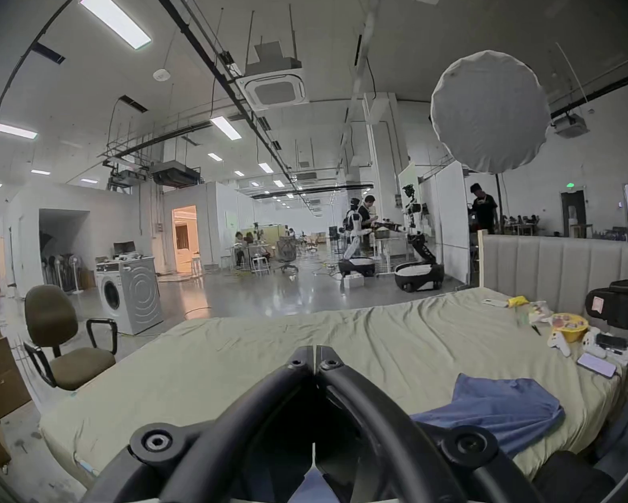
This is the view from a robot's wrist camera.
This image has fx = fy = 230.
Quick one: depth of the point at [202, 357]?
0.80 m

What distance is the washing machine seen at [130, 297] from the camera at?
1.93 m

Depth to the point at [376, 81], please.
5.19 m

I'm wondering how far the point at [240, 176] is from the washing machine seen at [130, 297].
6.97 m

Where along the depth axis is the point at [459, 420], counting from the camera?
0.36 m

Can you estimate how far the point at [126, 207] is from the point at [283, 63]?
6.87 m

